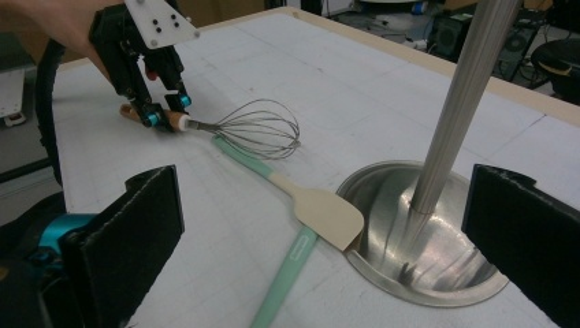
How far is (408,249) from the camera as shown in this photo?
22.9 cm

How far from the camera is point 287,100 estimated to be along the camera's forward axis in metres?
0.416

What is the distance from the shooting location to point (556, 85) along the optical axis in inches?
35.83

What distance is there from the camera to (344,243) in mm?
230

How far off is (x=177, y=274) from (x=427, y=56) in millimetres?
506

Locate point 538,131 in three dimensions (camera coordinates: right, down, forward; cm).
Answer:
(27.7, -3.5, 32.9)

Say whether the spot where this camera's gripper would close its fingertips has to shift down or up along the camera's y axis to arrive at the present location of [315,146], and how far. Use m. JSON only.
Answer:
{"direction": "up", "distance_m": 0.025}

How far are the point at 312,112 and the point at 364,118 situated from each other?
67 millimetres

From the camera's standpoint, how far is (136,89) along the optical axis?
32.3 centimetres

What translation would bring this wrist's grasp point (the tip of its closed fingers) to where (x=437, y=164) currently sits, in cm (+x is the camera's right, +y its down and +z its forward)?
(9.3, -0.6, 9.2)

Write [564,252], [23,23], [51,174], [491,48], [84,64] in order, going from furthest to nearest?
[51,174]
[84,64]
[23,23]
[491,48]
[564,252]

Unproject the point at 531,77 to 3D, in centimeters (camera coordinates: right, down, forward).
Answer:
(122.7, -43.9, 150.0)

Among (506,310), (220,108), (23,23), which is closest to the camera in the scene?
(506,310)

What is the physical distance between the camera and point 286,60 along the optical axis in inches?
20.23

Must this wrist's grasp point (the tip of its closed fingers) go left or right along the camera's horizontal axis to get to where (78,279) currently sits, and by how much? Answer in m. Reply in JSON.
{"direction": "left", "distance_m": 0.046}

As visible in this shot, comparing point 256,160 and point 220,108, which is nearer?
point 256,160

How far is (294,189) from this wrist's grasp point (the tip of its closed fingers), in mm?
167

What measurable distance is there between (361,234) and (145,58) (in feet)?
1.026

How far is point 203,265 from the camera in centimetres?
23.6

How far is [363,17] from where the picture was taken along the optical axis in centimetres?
255.7

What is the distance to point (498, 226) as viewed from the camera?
0.078 m

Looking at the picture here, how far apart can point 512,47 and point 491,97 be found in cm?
140.7

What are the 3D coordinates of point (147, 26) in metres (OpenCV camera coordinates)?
(-0.132, -0.126, 0.272)

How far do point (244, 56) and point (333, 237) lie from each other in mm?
410

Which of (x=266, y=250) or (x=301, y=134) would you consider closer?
(x=266, y=250)

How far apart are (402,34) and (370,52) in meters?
1.993

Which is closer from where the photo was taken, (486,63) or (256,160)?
(486,63)
